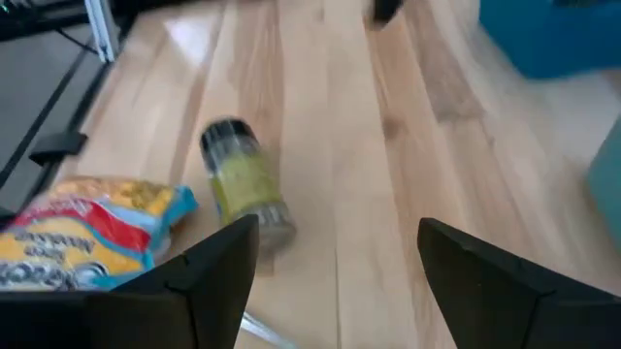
From this vantage point, how far off is the jar @ column 241, row 182?
[1] 3.5 inches [2] 8.2 inches [3] 5.3 inches [4] 12.6 inches
2
Is the snack bag @ column 82, row 233 or is point column 423, row 110 the farther one from the camera?
[1] the snack bag @ column 82, row 233 [2] point column 423, row 110
2
Which is closest to the camera between point column 148, row 245 and point column 273, row 87?
[1] point column 148, row 245 [2] point column 273, row 87
1
Along the viewing direction, how far away is point column 102, row 44?
[1] 24.7 inches [2] 38.2 inches [3] 15.9 inches [4] 10.3 inches
3
closer to camera: point column 408, row 22 or point column 313, row 179?
[1] point column 408, row 22 [2] point column 313, row 179
2
depth of point column 284, row 55
[1] 20.3 inches [2] 13.5 inches
2
